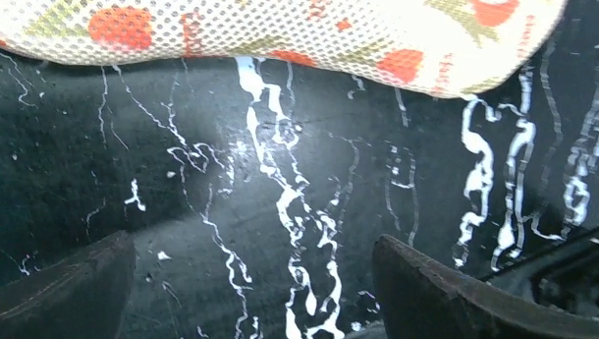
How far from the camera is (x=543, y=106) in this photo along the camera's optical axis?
313mm

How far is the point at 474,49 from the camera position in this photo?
20.8 cm

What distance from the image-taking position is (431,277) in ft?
0.340

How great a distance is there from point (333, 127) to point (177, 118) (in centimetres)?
8.7

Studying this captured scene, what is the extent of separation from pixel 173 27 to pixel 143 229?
10.4 centimetres

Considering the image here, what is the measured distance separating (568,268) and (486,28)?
254 millimetres

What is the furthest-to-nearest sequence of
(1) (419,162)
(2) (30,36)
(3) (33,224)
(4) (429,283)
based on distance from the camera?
1. (1) (419,162)
2. (3) (33,224)
3. (2) (30,36)
4. (4) (429,283)

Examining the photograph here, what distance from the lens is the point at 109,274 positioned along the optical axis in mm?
119

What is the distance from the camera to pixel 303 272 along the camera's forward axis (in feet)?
0.830

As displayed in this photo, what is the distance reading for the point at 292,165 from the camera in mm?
233

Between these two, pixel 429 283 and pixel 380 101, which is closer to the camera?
pixel 429 283

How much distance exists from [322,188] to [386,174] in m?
0.044

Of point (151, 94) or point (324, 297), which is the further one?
point (324, 297)

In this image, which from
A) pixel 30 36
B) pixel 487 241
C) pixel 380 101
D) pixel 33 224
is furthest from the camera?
pixel 487 241

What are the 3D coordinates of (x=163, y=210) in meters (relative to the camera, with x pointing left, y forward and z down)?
(0.068, 0.206, 0.021)

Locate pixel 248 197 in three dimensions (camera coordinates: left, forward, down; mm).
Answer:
(27, 226, 15)

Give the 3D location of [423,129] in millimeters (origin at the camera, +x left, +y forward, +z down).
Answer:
(-75, 269, -24)

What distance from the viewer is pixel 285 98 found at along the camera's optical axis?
0.223 metres

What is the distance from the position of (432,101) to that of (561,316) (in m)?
0.201

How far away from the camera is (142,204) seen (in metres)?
0.201

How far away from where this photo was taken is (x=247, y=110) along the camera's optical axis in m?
0.215

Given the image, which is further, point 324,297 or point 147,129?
point 324,297

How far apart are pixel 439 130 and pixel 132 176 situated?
0.186 m
